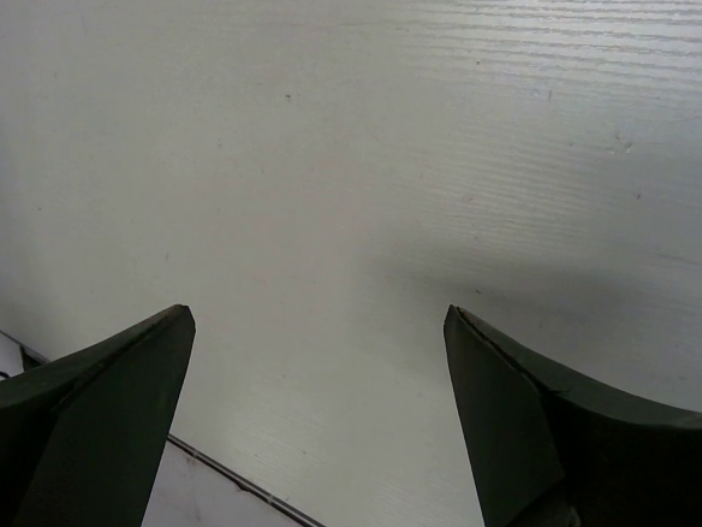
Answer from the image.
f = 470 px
How much more remote from the camera is the spot at (227, 463) than the spot at (376, 173)?

Close to 17.0 cm.

How much more remote from the camera is the spot at (206, 29) than the spot at (507, 365)?

Close to 20.9 cm.

How much more remote from the camera is the spot at (322, 298) than the spot at (492, 301)?

Close to 6.2 cm.

depth from camera for the spot at (391, 164)

Looks like 26.8 cm.

How distant is the bare table at (350, 136) from the spot at (492, 301)?

The distance is about 12.4 cm.

